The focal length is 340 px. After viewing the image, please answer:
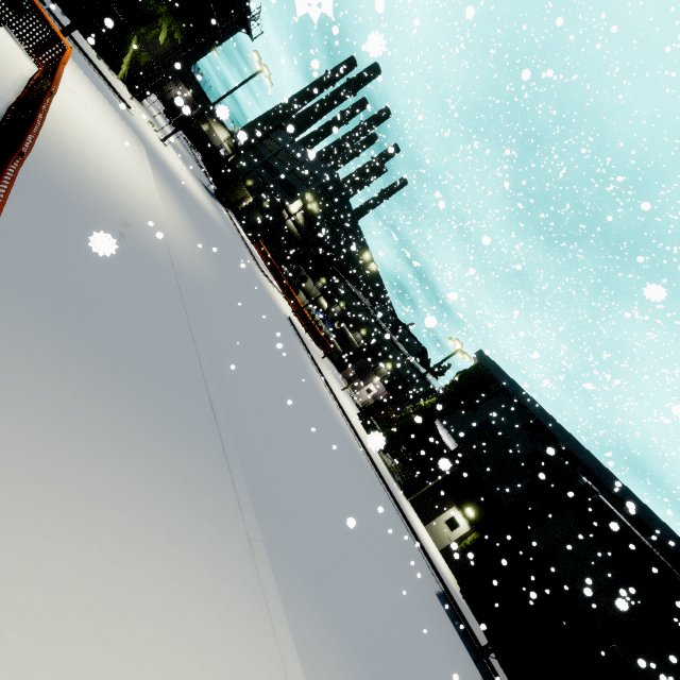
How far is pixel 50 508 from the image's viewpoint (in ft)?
8.87

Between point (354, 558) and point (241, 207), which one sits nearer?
point (354, 558)

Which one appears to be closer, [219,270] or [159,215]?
[159,215]

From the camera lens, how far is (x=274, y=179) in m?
51.6

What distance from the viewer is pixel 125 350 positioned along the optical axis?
494 centimetres

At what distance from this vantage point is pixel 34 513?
2582 millimetres

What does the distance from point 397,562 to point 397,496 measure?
26.7ft

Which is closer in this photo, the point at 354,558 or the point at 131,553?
the point at 131,553

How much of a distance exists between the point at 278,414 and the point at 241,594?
21.5 ft

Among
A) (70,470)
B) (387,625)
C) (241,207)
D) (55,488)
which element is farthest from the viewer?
(241,207)

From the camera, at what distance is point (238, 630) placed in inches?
142

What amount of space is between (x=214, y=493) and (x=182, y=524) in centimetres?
86

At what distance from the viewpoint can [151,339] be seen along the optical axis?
5805mm

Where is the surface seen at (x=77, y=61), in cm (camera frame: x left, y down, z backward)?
(1323, -1404, -1711)

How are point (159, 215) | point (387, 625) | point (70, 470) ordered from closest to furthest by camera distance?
point (70, 470)
point (387, 625)
point (159, 215)

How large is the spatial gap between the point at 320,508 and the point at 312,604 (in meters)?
3.00

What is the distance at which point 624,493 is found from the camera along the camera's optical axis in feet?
59.9

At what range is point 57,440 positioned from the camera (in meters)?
3.12

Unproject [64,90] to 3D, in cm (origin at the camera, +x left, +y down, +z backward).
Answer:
(862, -779, -1062)

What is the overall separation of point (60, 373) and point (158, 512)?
182cm

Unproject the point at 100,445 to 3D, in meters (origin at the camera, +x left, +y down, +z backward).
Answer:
(2.47, 1.09, -3.50)

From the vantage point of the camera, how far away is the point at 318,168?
48.8 m

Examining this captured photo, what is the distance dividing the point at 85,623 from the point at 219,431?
346 centimetres
